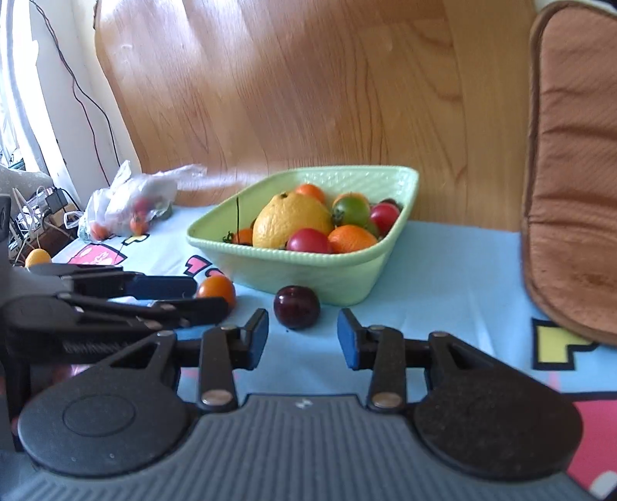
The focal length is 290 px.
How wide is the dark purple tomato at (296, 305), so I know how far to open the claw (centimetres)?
2.9 centimetres

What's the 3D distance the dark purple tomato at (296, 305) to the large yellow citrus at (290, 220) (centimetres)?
5.9 centimetres

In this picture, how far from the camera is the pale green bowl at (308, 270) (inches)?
6.4 inches

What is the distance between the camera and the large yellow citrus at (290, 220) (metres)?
0.194 metres

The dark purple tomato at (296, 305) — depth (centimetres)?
16.8 centimetres

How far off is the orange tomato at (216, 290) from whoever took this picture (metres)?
0.193 metres

